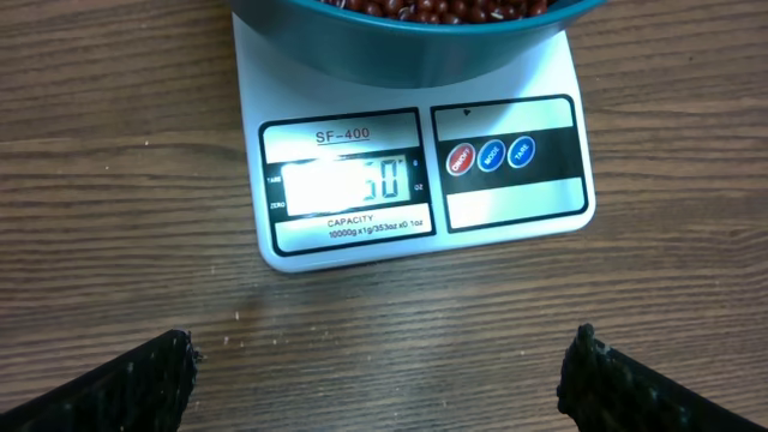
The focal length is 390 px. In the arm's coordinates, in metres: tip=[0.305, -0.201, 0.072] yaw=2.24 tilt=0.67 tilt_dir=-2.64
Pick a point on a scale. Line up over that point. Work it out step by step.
Scale: pixel (516, 208)
Spot straight below the gripper: (359, 329)
Error right in the picture ≈ 0.067 m
Error up in the picture ≈ 0.053 m
Picture right, in the arm's axes = (cos(yaw), sin(yaw)) = (cos(2.24), sin(2.24)) = (-0.620, 0.784)
Picture up, in the arm's axes = (-sin(yaw), cos(yaw)) = (-0.784, -0.620)
Move = error right * picture right + error up * picture up = 0.067 * (-0.620, 0.784) + 0.053 * (-0.784, -0.620) = (-0.083, 0.020) m
Goal = tip + move = (0.305, -0.201) + (-0.083, 0.020) = (0.222, -0.181) m
Length of the move = sqrt((-0.083)^2 + 0.020^2) = 0.085 m
Lined up to begin with (within 0.02 m)? 0.085 >= 0.02, so no
